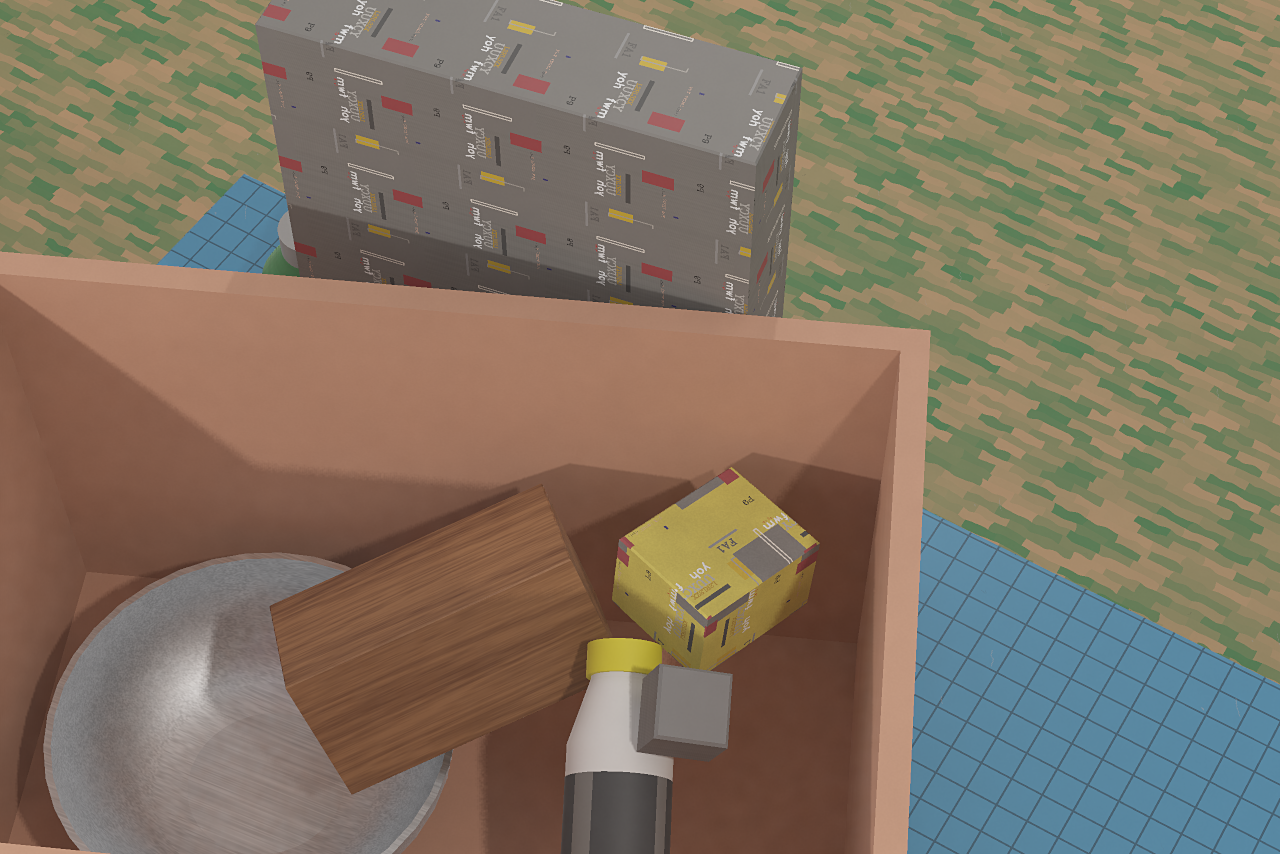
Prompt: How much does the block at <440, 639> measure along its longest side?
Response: 125 mm

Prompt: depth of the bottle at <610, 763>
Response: 912 mm

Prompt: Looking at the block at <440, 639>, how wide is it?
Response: 83 mm

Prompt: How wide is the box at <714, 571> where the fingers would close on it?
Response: 73 mm

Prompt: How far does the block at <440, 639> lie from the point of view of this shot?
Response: 935 mm

